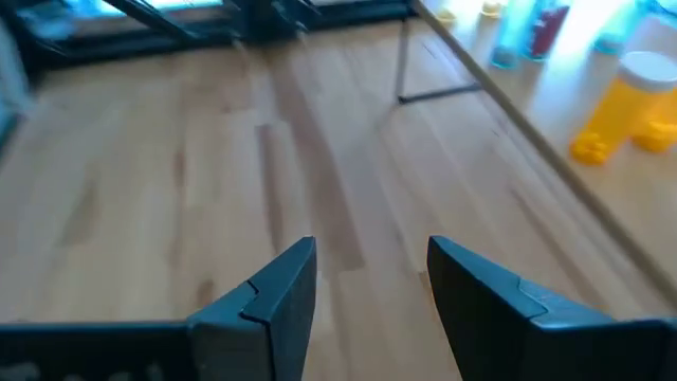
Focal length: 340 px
### What's the z-distance of pixel (162, 55) from the camera? Give it in cm. Digits only.
56.0

### What is the depth value of pixel (398, 266)? Give it in cm. Digits only.
32.6

### From where this photo was taken, how far away is pixel (323, 366)? Give it in cm. Digits only.
27.4

### Between pixel (219, 112) and pixel (323, 366), how far is it? Give it in cm. Digits only.
35.3

### Please tell me whether pixel (219, 112) or pixel (249, 189) is farther from the camera.
pixel (219, 112)

